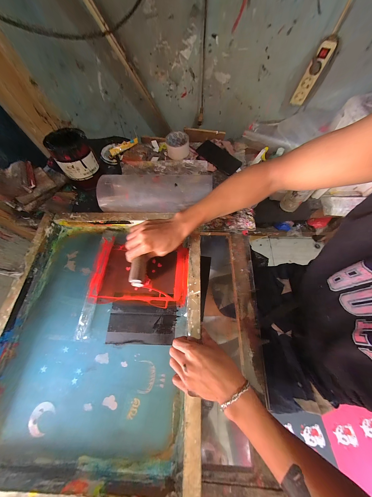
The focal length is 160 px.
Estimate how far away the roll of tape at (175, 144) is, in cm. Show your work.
Edges: (177, 131), (177, 160)
Real size: about 10.6 cm
Apparent size = 160 - 131 = 29 px
Depth = focal length * real size / apparent size = 160 * 10.6 / 29 = 58.5 cm
